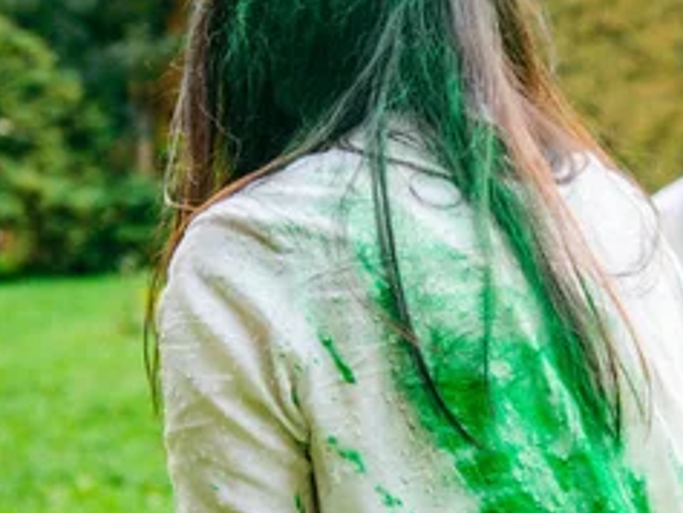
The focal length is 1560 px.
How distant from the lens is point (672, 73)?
70.5 ft

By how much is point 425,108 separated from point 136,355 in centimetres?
1240

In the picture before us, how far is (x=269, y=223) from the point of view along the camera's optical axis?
58.0 inches

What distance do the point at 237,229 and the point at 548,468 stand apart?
0.38 metres

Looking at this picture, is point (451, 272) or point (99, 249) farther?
point (99, 249)

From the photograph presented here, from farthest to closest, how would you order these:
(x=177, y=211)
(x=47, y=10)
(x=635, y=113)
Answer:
(x=47, y=10) → (x=635, y=113) → (x=177, y=211)

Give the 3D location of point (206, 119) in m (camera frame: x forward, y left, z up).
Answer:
(1.67, 0.14, 0.15)

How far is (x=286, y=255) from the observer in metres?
1.47

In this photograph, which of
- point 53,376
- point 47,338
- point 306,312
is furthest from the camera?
point 47,338

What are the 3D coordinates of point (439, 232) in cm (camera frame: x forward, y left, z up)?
(149, -9, 2)

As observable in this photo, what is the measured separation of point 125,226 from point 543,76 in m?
23.3

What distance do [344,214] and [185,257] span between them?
157 mm

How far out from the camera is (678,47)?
2174 centimetres

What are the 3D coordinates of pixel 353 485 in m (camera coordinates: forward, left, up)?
(1.49, -0.01, -0.22)

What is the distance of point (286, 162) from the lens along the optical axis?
5.06 feet

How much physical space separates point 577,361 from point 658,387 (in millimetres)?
127

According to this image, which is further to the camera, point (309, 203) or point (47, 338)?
point (47, 338)

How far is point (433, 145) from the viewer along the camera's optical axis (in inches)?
61.2

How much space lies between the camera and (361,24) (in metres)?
1.58

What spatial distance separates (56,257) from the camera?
24.6 m

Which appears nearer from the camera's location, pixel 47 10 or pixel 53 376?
pixel 53 376

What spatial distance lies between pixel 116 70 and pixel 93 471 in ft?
63.4

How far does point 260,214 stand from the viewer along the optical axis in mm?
1477
